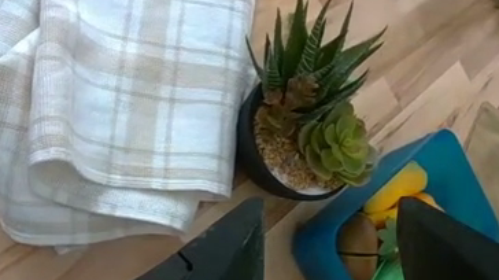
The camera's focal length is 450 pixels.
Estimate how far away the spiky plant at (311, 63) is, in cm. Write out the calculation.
True span ≈ 6.9 cm
Edges: (274, 26), (348, 100)
Span in the image = √((348 − 274)² + (100 − 26)²) = 105 px
Distance = focal length × true span / span in the image = 450 × 6.9 / 105 = 29.6 cm
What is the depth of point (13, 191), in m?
0.237
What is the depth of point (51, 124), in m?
0.231
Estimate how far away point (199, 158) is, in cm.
30.1
